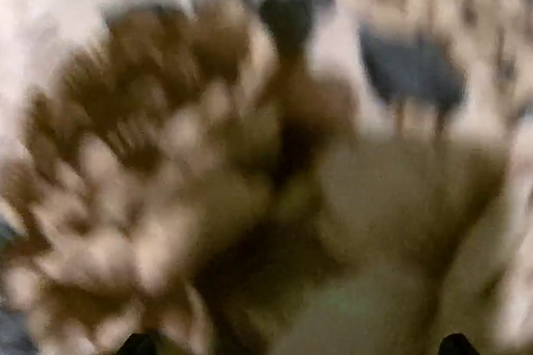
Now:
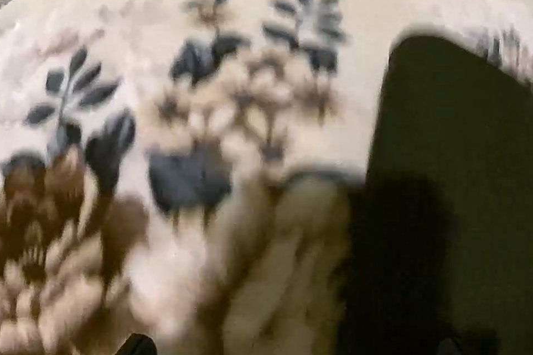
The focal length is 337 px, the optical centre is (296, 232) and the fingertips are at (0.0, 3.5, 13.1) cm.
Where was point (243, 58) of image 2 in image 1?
out of view
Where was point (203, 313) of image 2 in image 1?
[426, 254]
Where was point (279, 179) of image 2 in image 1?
[514, 103]
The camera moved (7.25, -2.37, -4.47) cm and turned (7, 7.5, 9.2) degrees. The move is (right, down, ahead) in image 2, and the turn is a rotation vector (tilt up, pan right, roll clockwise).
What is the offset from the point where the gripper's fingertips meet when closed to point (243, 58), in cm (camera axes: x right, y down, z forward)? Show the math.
Same point in image 1: out of view, so can't triangulate
Depth ~ 17.7 cm
Right of the camera ~ -3.1 cm
Down from the camera ~ -10.1 cm
From the fingertips = (right, down, depth) - fingertips = (-3.1, -10.1, 17.7) - (0.0, 3.5, 13.1) = (-3.1, -13.6, 4.6) cm
Between the fingers? no
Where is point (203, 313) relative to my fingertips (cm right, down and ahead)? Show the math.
Same point in image 1: (426, 254)
Lens distortion: small
With the camera's turn undone = (426, 254) rotated by (-7, -7.5, -9.2) degrees = (384, 277)
Disparity in x = 384 - 203 = 181 px
Pixels from centre = 384 - 296 = 88 px
Depth = (focal length * move right - pixels from centre * move ahead) / disparity = (337 * 7.25 - 88 * (-4.47)) / 181 = (2443.25 - (-393.36)) / 181 = 2836.61 / 181 = 15.7 cm
Right of the camera ~ -4.5 cm
Down from the camera ~ 4.0 cm
From the fingertips = (right, down, depth) - fingertips = (-4.5, 4.0, 15.7) - (0.0, 3.5, 13.1) = (-4.5, 0.5, 2.6) cm
Between the fingers? no
